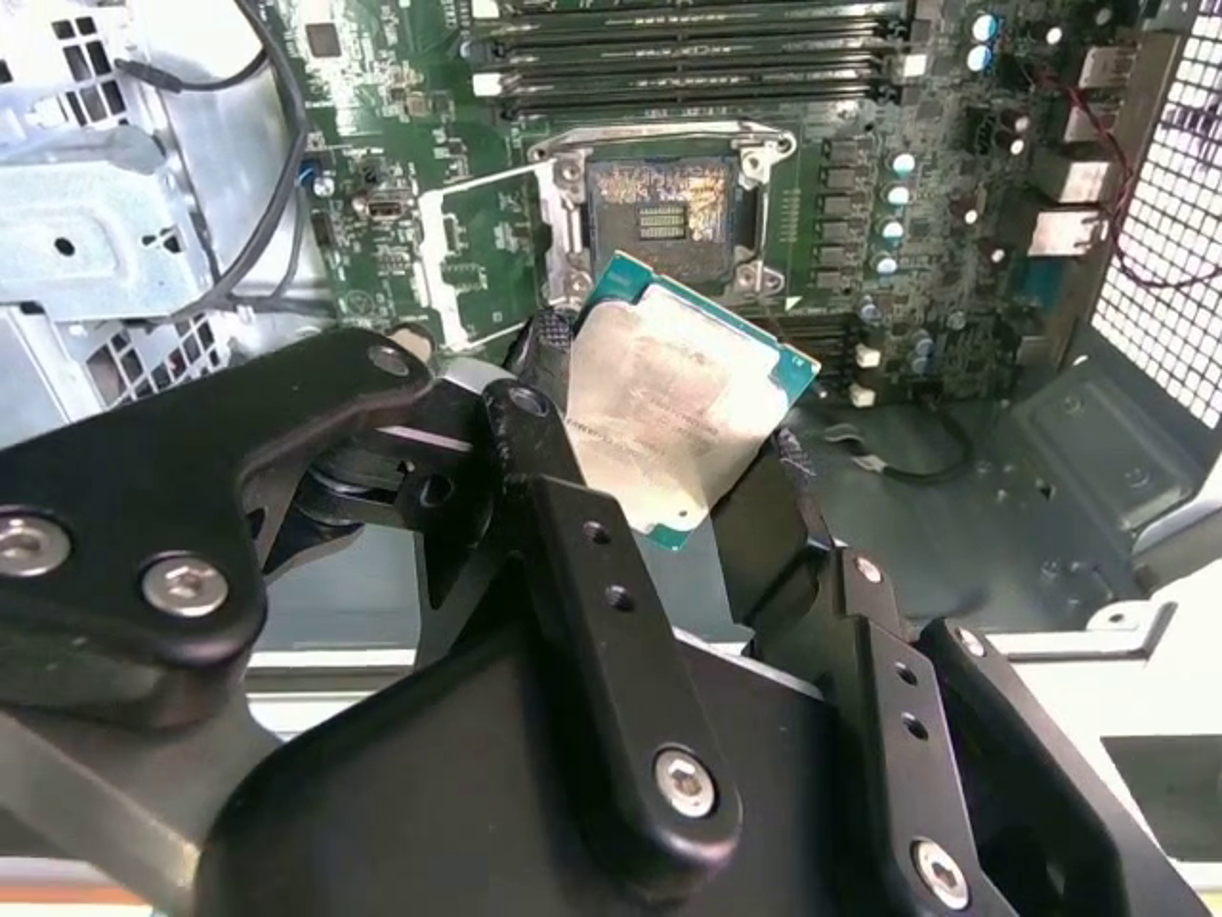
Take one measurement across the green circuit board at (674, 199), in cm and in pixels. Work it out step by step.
Actual size ≈ 28.2 cm
Opposite edges: (312, 199), (1032, 199)
Apparent size = 1032 − 312 = 720 px
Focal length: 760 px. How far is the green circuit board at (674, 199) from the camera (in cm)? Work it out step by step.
Distance from the camera = focal length × actual size / apparent size = 760 × 28.2 / 720 = 29.8 cm
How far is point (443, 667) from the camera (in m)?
0.071
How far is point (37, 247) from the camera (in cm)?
23.2
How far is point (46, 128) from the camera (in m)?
0.242
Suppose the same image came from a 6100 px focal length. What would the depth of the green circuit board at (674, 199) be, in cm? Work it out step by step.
Distance from the camera = focal length × actual size / apparent size = 6100 × 28.2 / 720 = 238.9 cm
